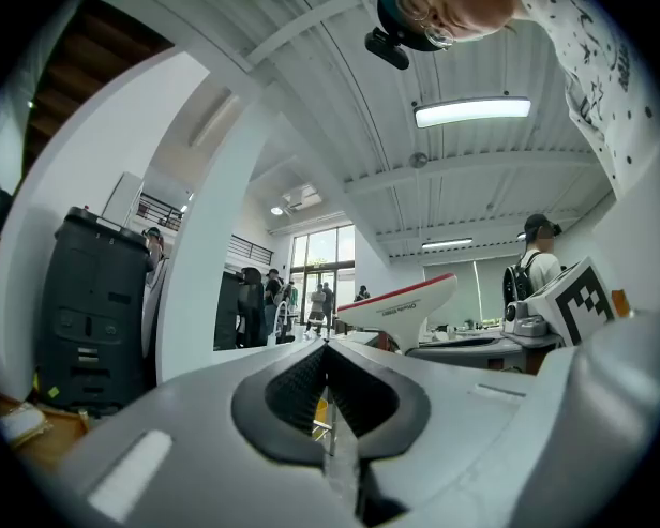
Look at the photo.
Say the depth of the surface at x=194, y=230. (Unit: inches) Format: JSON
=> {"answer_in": 20.1}
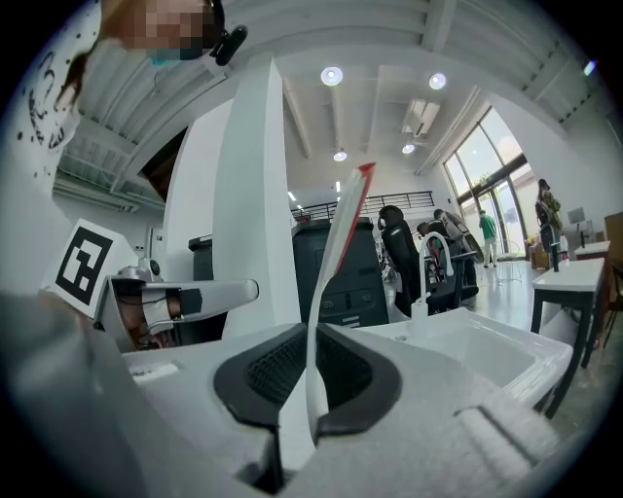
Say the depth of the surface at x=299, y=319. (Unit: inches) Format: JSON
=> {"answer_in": 22.2}
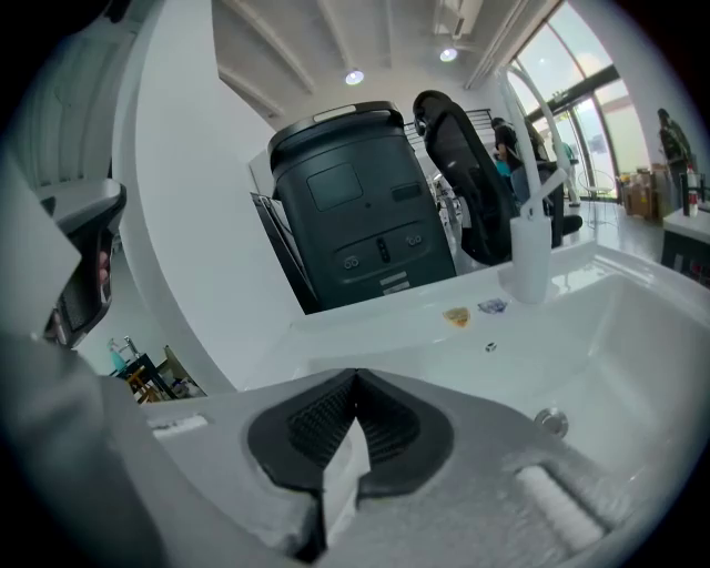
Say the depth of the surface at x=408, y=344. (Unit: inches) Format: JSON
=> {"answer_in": 8.4}
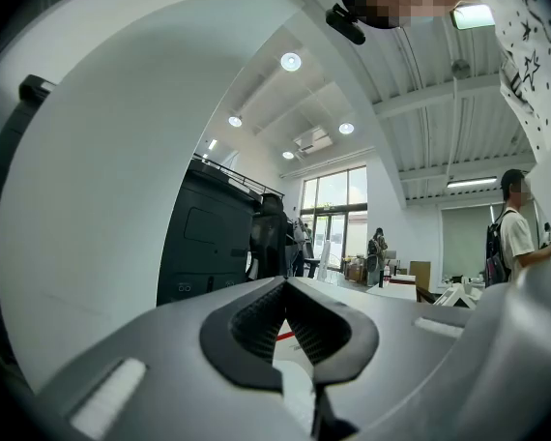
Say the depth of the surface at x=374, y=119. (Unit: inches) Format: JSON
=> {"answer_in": 48.8}
